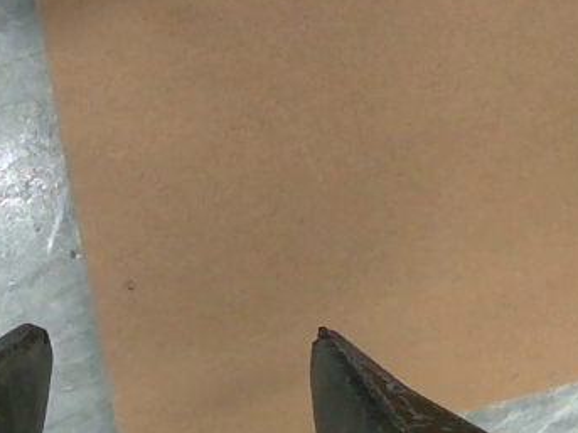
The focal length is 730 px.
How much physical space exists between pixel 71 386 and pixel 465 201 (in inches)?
6.42

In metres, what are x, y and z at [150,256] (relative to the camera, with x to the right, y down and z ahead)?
(-0.048, 0.014, 0.245)

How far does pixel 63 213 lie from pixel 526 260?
18.6 cm

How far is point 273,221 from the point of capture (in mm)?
256

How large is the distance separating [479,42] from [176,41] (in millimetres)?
103

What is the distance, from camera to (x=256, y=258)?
260 millimetres

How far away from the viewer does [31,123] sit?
8.44 inches

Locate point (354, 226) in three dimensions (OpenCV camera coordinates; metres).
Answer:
(0.023, 0.004, 0.269)

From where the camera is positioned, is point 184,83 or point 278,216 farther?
point 278,216

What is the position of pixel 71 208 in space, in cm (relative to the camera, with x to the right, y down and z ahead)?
(-7.1, -0.3, 23.1)

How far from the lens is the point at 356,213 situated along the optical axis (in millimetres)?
266

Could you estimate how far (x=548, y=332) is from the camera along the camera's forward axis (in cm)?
33.1

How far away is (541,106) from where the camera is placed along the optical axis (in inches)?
10.77

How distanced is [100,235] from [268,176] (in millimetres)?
59

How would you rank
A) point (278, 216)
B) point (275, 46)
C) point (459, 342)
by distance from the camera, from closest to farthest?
point (275, 46)
point (278, 216)
point (459, 342)

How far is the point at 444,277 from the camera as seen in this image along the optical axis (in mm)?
295

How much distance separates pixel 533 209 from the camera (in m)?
0.295

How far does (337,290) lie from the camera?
0.280 metres

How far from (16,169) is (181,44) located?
6.4cm

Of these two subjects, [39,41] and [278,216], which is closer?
[39,41]

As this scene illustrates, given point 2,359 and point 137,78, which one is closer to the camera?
point 2,359

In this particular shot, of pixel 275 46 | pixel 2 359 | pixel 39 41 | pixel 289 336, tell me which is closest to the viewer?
pixel 2 359

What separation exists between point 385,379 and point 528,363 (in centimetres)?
24.6
